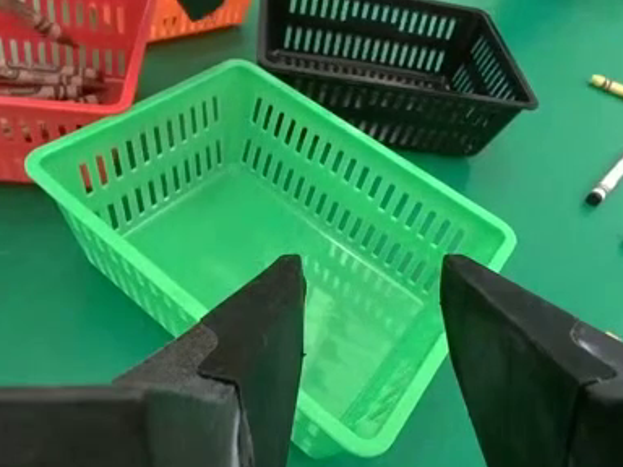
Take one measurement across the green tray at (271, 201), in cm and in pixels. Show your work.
Physical span ≈ 15.7 cm
Edge pixels: (77, 131), (443, 361)
Apparent span = √((443 - 77)² + (361 - 131)²) = 432 px
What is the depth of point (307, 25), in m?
0.354
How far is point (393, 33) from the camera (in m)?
0.366
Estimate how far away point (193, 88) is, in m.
0.232
